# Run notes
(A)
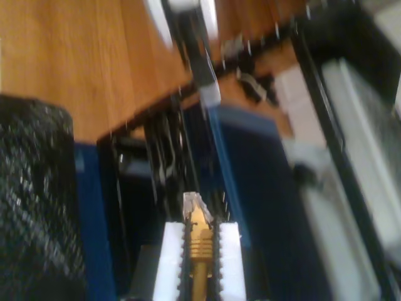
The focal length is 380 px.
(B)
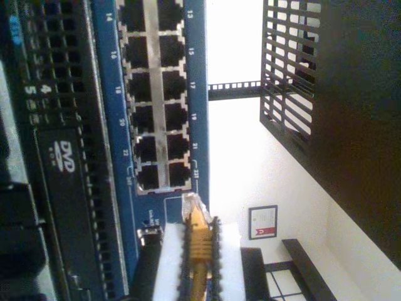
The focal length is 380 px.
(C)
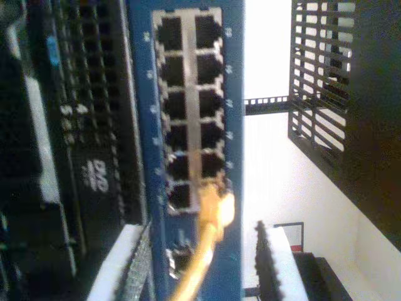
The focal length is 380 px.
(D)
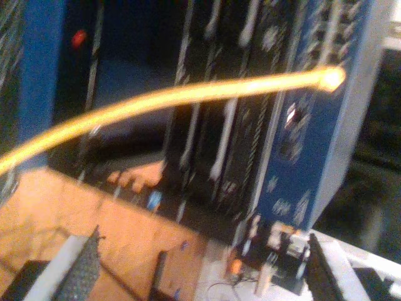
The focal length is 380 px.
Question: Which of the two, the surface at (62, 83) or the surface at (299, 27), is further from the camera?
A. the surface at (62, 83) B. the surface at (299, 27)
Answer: A

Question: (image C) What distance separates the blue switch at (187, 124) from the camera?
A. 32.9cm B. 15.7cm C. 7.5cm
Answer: B

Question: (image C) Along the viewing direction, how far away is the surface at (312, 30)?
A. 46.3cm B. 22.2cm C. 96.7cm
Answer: A

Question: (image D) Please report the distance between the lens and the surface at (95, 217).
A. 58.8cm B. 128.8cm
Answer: B

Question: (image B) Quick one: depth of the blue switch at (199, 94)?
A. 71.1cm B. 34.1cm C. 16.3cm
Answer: C

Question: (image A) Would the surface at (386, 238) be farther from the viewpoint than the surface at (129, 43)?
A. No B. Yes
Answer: A

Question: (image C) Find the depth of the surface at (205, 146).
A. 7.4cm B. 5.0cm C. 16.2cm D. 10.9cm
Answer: C

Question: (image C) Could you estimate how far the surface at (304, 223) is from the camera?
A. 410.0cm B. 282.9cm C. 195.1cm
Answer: B

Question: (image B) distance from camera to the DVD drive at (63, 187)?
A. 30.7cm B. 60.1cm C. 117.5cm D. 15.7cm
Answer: D

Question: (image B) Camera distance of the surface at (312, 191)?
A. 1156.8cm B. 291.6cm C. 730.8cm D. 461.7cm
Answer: B

